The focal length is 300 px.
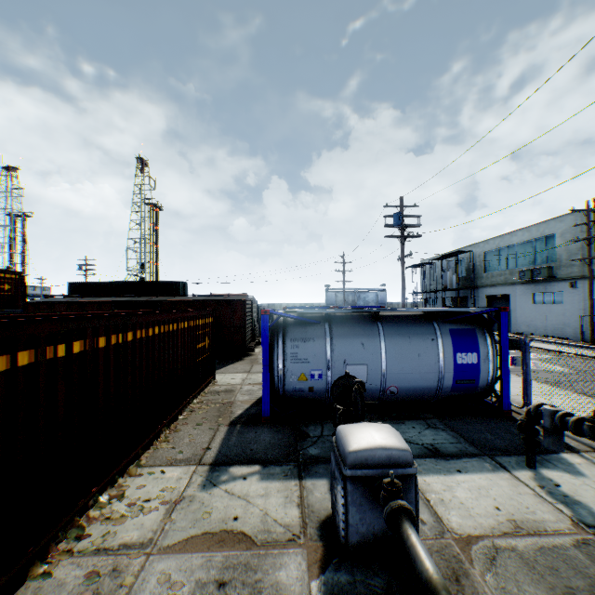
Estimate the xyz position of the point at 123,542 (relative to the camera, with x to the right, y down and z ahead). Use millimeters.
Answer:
(-2330, 3274, 3977)

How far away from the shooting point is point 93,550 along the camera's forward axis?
385 cm

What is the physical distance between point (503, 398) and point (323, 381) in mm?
5065

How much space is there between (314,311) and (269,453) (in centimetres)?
368

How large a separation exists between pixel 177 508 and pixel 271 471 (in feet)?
5.59

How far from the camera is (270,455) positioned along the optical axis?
20.5 feet

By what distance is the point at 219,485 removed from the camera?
520cm

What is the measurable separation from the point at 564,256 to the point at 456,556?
28237mm

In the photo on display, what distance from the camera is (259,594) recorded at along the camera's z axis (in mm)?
3238

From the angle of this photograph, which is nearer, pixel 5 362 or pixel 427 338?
pixel 5 362

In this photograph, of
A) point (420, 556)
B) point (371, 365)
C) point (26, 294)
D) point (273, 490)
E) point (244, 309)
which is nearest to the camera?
point (420, 556)

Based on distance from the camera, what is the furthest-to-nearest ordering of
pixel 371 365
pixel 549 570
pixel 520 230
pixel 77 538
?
1. pixel 520 230
2. pixel 371 365
3. pixel 77 538
4. pixel 549 570

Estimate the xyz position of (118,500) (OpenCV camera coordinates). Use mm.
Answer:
(-2909, 3302, 4836)

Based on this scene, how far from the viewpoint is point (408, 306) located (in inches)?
2258

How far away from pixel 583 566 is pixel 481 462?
2.33 meters

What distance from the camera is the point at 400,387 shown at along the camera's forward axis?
8.34 m

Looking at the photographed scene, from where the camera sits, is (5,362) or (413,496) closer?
(5,362)

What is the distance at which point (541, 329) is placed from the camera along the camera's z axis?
84.8 ft

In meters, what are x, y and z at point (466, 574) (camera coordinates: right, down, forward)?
(1.96, 3.21, 3.45)

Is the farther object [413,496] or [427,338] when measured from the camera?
[427,338]

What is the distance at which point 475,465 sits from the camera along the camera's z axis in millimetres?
5754

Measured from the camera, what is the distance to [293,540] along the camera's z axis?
397 cm

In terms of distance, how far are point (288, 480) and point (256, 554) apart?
1624 millimetres
